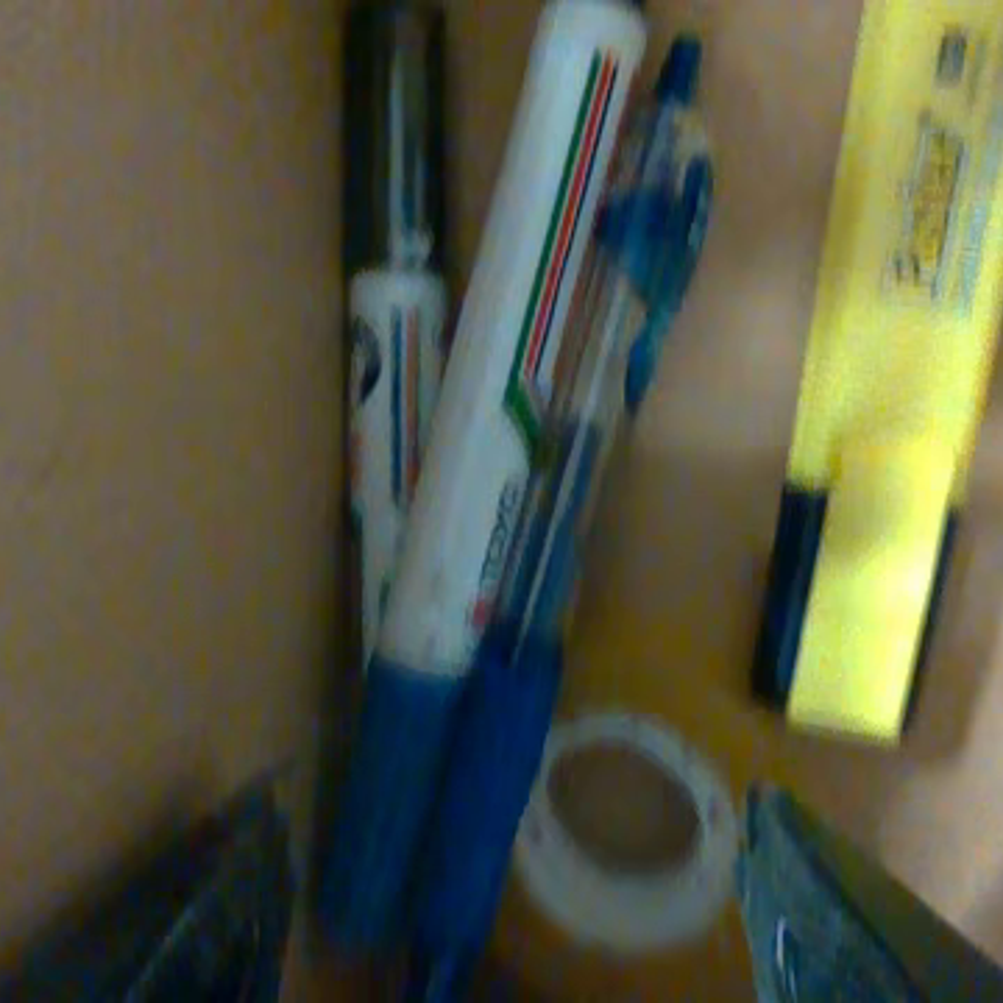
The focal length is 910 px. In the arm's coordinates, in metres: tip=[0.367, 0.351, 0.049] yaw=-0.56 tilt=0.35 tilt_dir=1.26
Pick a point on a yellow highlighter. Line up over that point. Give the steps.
Yellow highlighter: at (954, 73)
Going straight down, the gripper lands at: (540, 731)
Offset right in the image ≈ 0.055 m
Offset up in the image ≈ 0.090 m
Image right, in the arm's axes = (cos(yaw), sin(yaw)) = (cos(-0.56), sin(-0.56)) = (0.847, -0.531)
Image up, in the arm's axes = (-sin(yaw), cos(yaw)) = (0.531, 0.847)
Move = offset right · image right + offset up · image up = 0.055 · (0.847, -0.531) + 0.090 · (0.531, 0.847) = (0.094, 0.047) m
New position = tip + move = (0.367, 0.351) + (0.094, 0.047) = (0.461, 0.398) m
Length of the move = √(0.094² + 0.047²) = 0.105 m
Lined up before the move (within 0.02 m)? 0.105 ≥ 0.02, so no
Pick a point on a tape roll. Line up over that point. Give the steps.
Tape roll: at (631, 895)
Going straight down, the gripper lands at: (540, 731)
Offset right in the image ≈ 0.013 m
Offset up in the image ≈ -0.031 m
Image right, in the arm's axes = (cos(yaw), sin(yaw)) = (cos(-0.56), sin(-0.56)) = (0.847, -0.531)
Image up, in the arm's axes = (-sin(yaw), cos(yaw)) = (0.531, 0.847)
Move = offset right · image right + offset up · image up = 0.013 · (0.847, -0.531) + (-0.031) · (0.531, 0.847) = (-0.005, -0.033) m
New position = tip + move = (0.367, 0.351) + (-0.005, -0.033) = (0.362, 0.318) m
Length of the move = √((-0.005)² + (-0.033)²) = 0.033 m
Lined up before the move (within 0.02 m)? 0.033 ≥ 0.02, so no
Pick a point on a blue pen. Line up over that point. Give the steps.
Blue pen: at (656, 204)
Going straight down, the gripper lands at: (540, 731)
Offset right in the image ≈ 0.015 m
Offset up in the image ≈ 0.073 m
Image right, in the arm's axes = (cos(yaw), sin(yaw)) = (cos(-0.56), sin(-0.56)) = (0.847, -0.531)
Image up, in the arm's axes = (-sin(yaw), cos(yaw)) = (0.531, 0.847)
Move = offset right · image right + offset up · image up = 0.015 · (0.847, -0.531) + 0.073 · (0.531, 0.847) = (0.051, 0.054) m
New position = tip + move = (0.367, 0.351) + (0.051, 0.054) = (0.418, 0.405) m
Length of the move = √(0.051² + 0.054²) = 0.074 m
Lined up before the move (within 0.02 m)? 0.074 ≥ 0.02, so no
